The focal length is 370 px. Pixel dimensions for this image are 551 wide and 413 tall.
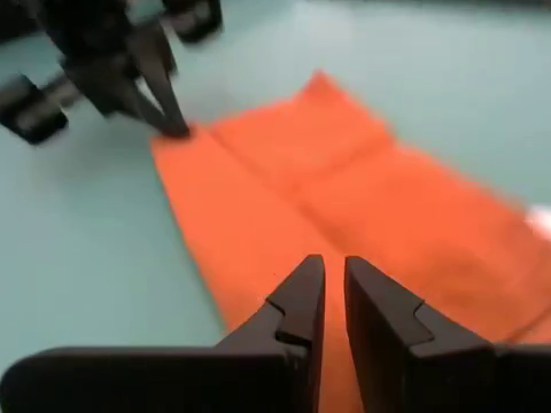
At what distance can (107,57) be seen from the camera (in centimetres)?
28.9

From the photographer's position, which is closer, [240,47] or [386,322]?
[386,322]

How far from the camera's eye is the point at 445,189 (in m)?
0.207

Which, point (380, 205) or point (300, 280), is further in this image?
point (380, 205)

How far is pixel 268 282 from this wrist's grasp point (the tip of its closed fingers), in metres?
0.080

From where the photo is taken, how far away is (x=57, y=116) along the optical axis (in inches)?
11.83

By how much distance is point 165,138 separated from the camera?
0.302 meters

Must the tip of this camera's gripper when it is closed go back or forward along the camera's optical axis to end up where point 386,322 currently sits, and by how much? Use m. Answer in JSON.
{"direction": "back", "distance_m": 0.040}

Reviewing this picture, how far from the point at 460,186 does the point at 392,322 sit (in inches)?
6.56

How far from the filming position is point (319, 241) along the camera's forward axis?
0.198 meters

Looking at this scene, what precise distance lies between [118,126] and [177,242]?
17.9cm

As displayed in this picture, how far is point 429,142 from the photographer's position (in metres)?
0.242

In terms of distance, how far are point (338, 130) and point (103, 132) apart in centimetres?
21.4

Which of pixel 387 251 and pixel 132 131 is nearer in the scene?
pixel 387 251

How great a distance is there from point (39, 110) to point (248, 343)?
0.997 feet

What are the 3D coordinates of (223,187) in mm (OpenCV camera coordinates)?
(-34, -12, 245)

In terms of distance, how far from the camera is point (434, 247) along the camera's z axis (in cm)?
18.0

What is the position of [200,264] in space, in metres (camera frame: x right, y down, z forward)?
(-0.040, 0.031, 0.200)

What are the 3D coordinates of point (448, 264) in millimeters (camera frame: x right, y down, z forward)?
(82, 27, 171)

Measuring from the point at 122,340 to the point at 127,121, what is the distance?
0.760ft

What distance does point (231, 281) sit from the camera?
7.41 inches

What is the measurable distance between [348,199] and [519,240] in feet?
0.295

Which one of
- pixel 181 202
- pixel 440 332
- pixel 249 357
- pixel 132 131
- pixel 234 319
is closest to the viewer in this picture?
pixel 249 357

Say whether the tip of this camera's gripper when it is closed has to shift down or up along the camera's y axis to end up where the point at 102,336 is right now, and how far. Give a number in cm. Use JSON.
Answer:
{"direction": "down", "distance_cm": 4.5}

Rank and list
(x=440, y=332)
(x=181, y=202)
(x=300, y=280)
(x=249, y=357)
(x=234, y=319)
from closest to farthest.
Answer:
(x=249, y=357)
(x=440, y=332)
(x=300, y=280)
(x=234, y=319)
(x=181, y=202)

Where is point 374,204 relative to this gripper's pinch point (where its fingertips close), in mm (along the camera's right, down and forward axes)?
(40, -20, 102)

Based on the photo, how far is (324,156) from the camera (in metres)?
0.250
